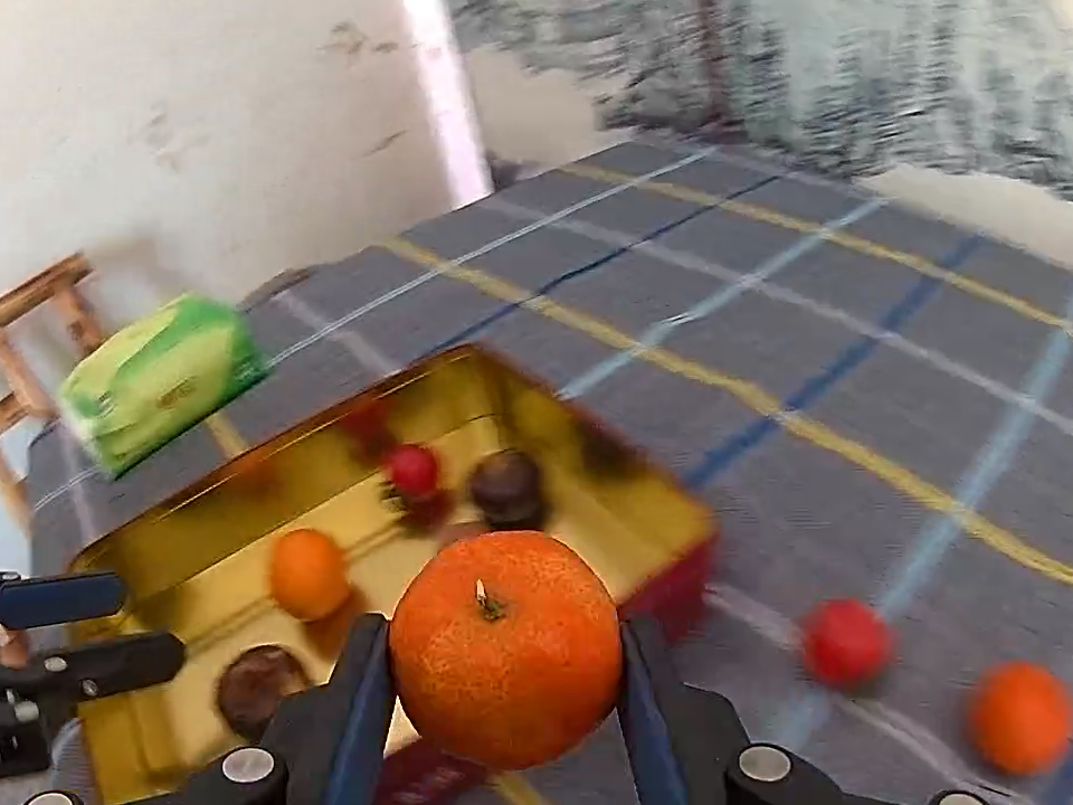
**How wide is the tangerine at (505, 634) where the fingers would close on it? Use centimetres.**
Around 3.7 centimetres across.

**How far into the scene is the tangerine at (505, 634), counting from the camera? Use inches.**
Roughly 4.1 inches from the viewpoint.

